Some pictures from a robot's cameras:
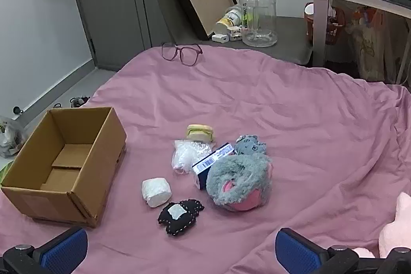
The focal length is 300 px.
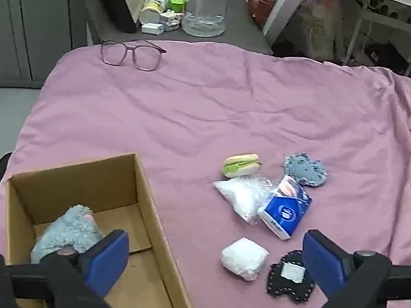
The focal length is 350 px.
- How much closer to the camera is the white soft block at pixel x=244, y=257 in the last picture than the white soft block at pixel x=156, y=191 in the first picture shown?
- 75 mm
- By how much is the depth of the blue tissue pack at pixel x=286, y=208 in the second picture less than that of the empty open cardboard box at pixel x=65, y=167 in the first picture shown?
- 137 mm
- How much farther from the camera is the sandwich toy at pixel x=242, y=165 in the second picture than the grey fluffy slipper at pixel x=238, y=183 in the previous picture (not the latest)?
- 71 mm
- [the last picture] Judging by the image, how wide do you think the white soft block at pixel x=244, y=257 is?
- 50 mm
